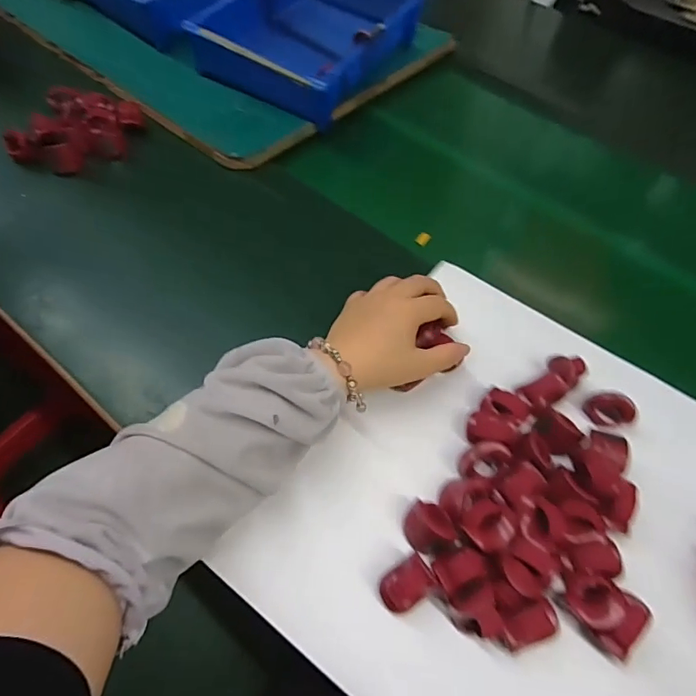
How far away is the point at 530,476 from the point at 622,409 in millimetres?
115

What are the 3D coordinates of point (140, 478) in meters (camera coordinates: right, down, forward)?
(-0.122, 0.077, 0.276)

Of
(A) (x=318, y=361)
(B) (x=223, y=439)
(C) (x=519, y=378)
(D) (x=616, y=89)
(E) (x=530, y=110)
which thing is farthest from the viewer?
(E) (x=530, y=110)

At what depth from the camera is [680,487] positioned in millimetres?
441

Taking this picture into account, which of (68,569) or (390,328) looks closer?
(68,569)

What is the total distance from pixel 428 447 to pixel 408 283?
5.68 inches

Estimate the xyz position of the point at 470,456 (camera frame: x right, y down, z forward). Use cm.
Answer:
(9.7, 8.7, 37.5)

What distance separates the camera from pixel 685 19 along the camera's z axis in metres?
0.88

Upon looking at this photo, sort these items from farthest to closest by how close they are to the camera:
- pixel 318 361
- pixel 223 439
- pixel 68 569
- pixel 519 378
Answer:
pixel 519 378
pixel 318 361
pixel 223 439
pixel 68 569

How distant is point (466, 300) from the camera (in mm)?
492

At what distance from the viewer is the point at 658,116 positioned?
1.08m

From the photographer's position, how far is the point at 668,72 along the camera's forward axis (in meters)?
1.02

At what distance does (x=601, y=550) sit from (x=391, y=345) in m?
0.21

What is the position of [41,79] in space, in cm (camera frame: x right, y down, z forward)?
(-46.2, -40.4, 70.8)

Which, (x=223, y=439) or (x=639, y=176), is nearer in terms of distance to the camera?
(x=223, y=439)

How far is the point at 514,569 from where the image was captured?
1.059ft

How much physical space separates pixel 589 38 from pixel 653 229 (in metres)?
0.48

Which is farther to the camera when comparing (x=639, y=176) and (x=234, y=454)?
(x=639, y=176)

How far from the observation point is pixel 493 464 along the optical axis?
391 mm

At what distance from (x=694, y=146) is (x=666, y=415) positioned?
0.91 meters

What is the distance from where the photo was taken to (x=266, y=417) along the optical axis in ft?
1.03

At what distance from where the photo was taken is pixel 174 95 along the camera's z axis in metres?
0.74

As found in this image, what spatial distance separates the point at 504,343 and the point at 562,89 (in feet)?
3.49
